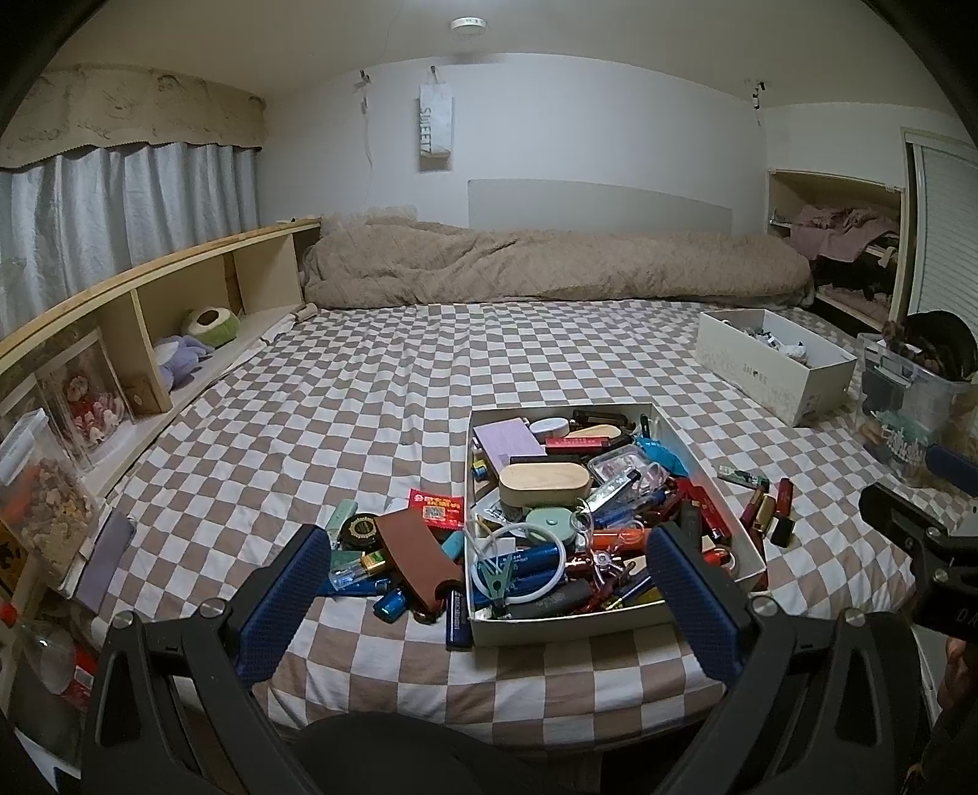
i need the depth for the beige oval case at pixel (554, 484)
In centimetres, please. About 36.5 cm.
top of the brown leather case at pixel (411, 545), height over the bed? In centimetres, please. About 4.1 cm.
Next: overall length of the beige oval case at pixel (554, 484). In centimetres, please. About 9.2 cm.
